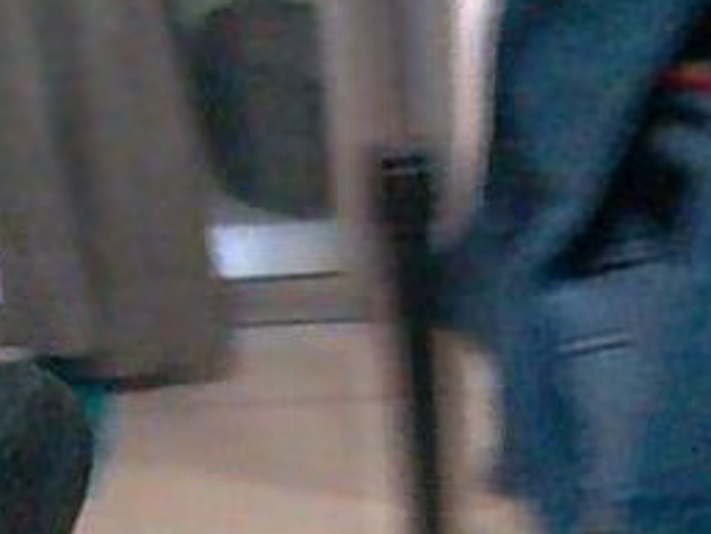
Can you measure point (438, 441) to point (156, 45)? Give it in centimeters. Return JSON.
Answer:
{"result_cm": 87.0}
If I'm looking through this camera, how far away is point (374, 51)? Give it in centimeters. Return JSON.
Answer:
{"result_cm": 39.2}
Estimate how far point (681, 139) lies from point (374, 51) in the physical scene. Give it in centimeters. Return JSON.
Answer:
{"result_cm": 11.6}
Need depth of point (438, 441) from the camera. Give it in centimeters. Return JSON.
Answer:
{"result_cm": 46.4}
